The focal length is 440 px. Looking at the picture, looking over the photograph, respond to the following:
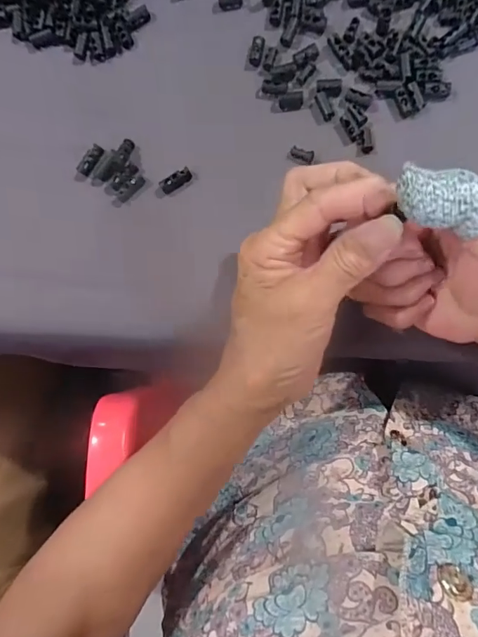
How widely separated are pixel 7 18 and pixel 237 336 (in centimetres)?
33.8

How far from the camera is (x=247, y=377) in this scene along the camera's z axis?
21.8 cm

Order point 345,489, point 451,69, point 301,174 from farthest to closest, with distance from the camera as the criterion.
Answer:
point 451,69
point 345,489
point 301,174

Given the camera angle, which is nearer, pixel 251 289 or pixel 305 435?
pixel 251 289

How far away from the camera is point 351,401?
0.336 meters

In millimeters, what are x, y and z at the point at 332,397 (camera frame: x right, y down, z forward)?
(74, 63, 344)

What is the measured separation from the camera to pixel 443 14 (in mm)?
312

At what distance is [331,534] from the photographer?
23.0 centimetres

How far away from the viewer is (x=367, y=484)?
11.02 inches

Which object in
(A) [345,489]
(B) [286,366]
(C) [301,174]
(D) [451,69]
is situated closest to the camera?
(B) [286,366]

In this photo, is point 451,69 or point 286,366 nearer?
point 286,366

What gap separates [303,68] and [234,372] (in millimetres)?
237

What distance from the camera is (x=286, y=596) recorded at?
19.9cm

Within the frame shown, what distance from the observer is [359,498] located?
27.0 centimetres

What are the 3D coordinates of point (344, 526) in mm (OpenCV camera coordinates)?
(56, 110, 229)

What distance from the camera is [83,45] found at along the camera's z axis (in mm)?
349

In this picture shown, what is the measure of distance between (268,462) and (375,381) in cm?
18.9

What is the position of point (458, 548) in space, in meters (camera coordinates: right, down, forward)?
(0.101, 0.106, 0.197)

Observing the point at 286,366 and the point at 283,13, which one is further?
the point at 283,13

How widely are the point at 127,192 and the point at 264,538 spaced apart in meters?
0.258

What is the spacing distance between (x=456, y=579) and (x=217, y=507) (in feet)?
0.621

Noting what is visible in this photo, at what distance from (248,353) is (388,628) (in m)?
0.128

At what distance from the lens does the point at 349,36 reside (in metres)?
0.321
